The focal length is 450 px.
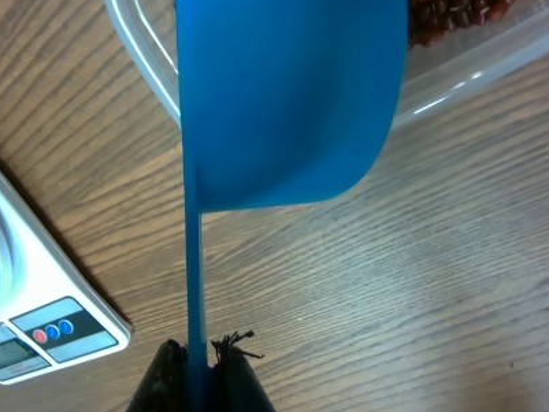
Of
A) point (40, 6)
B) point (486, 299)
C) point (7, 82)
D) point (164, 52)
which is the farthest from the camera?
point (486, 299)

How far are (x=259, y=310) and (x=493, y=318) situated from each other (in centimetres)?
14.2

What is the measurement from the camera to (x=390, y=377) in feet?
1.042

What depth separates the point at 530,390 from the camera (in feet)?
1.014

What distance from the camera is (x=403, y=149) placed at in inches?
9.50

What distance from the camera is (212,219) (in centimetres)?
27.3

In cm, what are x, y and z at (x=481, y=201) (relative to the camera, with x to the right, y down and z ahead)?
(10.8, -0.2, 25.1)

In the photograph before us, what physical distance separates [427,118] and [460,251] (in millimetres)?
82

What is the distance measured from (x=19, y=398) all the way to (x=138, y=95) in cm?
32.6

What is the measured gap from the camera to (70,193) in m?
0.274

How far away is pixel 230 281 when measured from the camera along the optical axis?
29.4cm

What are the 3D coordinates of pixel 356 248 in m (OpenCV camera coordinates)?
(0.047, 0.025, 0.272)

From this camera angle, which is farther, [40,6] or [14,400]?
[14,400]

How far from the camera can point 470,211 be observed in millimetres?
254

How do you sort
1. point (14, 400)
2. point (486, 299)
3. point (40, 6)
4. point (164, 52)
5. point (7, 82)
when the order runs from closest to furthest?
point (164, 52)
point (40, 6)
point (7, 82)
point (486, 299)
point (14, 400)

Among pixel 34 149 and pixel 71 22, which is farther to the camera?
pixel 34 149

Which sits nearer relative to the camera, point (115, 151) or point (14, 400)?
point (115, 151)

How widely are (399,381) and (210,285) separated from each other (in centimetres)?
14.6

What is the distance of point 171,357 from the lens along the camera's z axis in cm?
7.9

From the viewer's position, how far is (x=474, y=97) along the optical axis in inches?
8.90

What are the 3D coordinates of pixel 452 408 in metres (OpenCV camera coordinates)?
(0.121, 0.140, 0.325)

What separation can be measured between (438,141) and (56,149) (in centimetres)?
21.8

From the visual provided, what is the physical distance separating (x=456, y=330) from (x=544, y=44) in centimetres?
19.7
